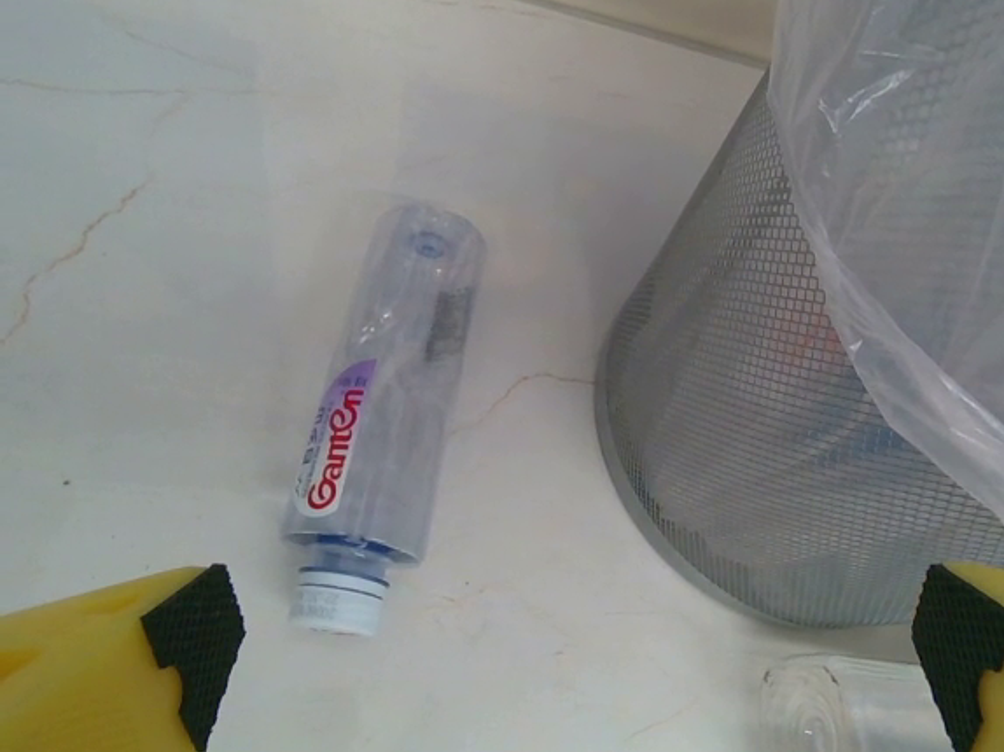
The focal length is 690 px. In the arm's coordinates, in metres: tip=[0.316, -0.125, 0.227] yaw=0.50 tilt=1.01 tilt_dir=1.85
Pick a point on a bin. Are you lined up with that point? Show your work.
Bin: at (753, 432)
Going straight down, the gripper lands at: (395, 692)
Error right in the picture ≈ 0.115 m
Error up in the picture ≈ 0.087 m
Picture right, in the arm's axes = (cos(yaw), sin(yaw)) = (cos(0.50), sin(0.50)) = (0.878, 0.479)
Picture up, in the arm's axes = (-sin(yaw), cos(yaw)) = (-0.479, 0.878)
Move = error right × picture right + error up × picture up = 0.115 × (0.878, 0.479) + 0.087 × (-0.479, 0.878) = (0.059, 0.131) m
New position = tip + move = (0.316, -0.125) + (0.059, 0.131) = (0.375, 0.006) m
Distance to move = √(0.059² + 0.131²) = 0.144 m
Lined up (within 0.02 m)? 0.144 ≥ 0.02, so no
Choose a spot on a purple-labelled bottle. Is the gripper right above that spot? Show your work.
Purple-labelled bottle: at (385, 390)
Going straight down, the gripper lands at: (395, 692)
Error right in the picture ≈ -0.021 m
Error up in the picture ≈ 0.103 m
Picture right, in the arm's axes = (cos(yaw), sin(yaw)) = (cos(0.50), sin(0.50)) = (0.878, 0.479)
Picture up, in the arm's axes = (-sin(yaw), cos(yaw)) = (-0.479, 0.878)
Move = error right × picture right + error up × picture up = -0.021 × (0.878, 0.479) + 0.103 × (-0.479, 0.878) = (-0.068, 0.080) m
New position = tip + move = (0.316, -0.125) + (-0.068, 0.080) = (0.248, -0.045) m
Distance to move = √((-0.068)² + 0.080²) = 0.105 m
Lined up (within 0.02 m)? 0.105 ≥ 0.02, so no
